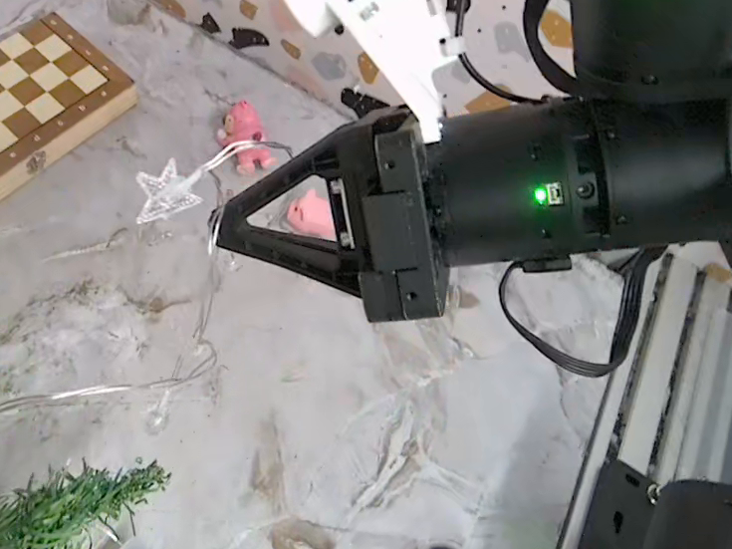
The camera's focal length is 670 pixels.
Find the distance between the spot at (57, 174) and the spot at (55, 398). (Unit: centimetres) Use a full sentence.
The spot at (57, 174) and the spot at (55, 398) are 19.3 cm apart.
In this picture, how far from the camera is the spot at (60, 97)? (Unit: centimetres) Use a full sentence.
The estimated depth of the spot at (60, 97) from the camera is 55.1 cm.
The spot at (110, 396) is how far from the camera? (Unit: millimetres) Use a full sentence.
The spot at (110, 396) is at a depth of 474 mm.
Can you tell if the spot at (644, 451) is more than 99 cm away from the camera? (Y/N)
N
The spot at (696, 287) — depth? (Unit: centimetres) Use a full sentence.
In camera coordinates, the spot at (696, 287) has a depth of 70.0 cm.
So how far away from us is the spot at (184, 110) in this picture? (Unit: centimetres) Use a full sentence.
The z-distance from the camera to the spot at (184, 110) is 62.3 cm.
